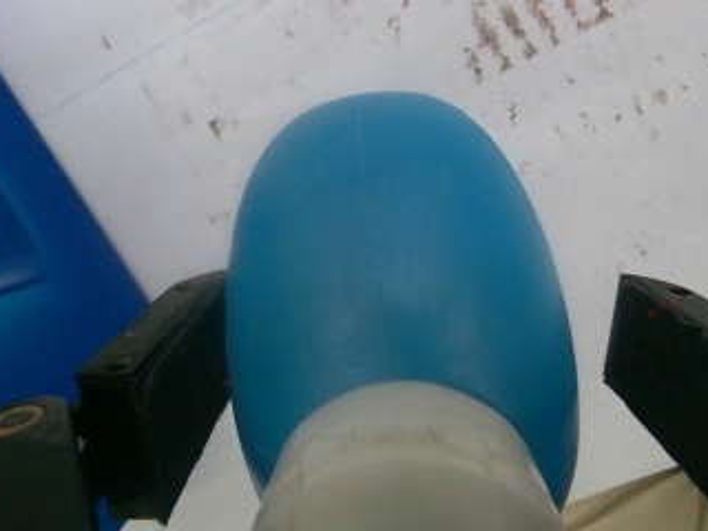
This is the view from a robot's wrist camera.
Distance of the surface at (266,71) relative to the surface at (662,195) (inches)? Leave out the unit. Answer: 7.3
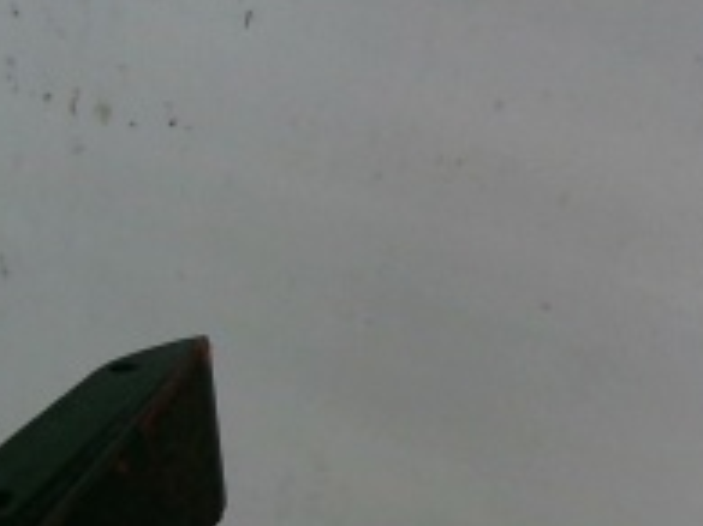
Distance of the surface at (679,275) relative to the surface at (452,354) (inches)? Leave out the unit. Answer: 3.1
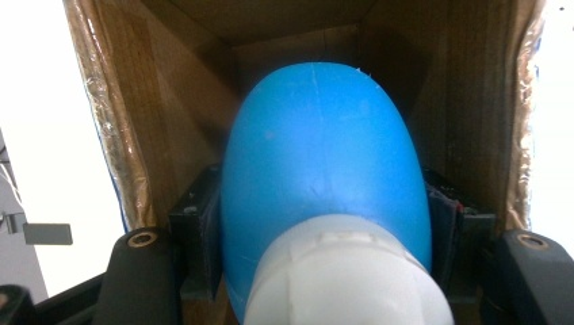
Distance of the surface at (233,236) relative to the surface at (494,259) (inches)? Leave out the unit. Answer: 2.5
